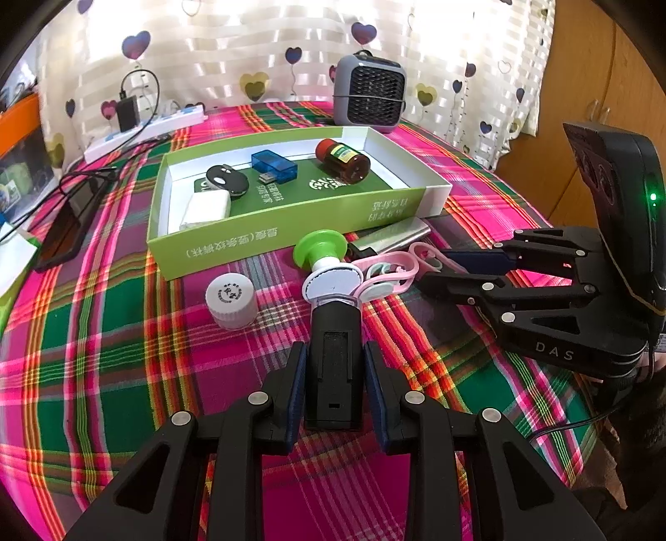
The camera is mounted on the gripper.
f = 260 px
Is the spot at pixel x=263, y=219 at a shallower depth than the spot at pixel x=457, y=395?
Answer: No.
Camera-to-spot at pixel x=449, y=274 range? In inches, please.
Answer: Roughly 5.7 in.
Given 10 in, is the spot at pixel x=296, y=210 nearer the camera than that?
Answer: Yes.
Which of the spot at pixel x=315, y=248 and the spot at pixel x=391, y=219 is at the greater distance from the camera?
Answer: The spot at pixel x=391, y=219.
